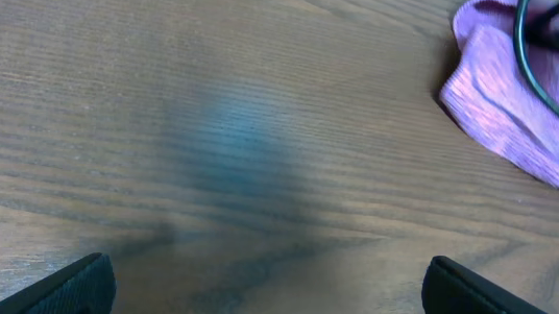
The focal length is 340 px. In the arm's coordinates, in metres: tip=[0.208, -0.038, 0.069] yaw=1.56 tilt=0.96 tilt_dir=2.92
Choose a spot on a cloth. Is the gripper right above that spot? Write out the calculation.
Cloth: at (497, 110)
Going straight down, the gripper lands at: (215, 293)
Gap right in the picture ~ 0.208 m
Gap up in the picture ~ 0.136 m
Picture right, in the arm's axes = (cos(yaw), sin(yaw)) = (cos(1.56), sin(1.56)) = (0.011, 1.000)
Picture up, in the arm's axes = (-sin(yaw), cos(yaw)) = (-1.000, 0.011)
Move = gap right * picture right + gap up * picture up = 0.208 * (0.011, 1.000) + 0.136 * (-1.000, 0.011) = (-0.134, 0.209) m
Target = tip + move = (0.208, -0.038) + (-0.134, 0.209) = (0.074, 0.171) m
Length of the move = sqrt((-0.134)**2 + 0.209**2) = 0.248 m
Lined up (within 0.02 m)? 0.248 >= 0.02, so no
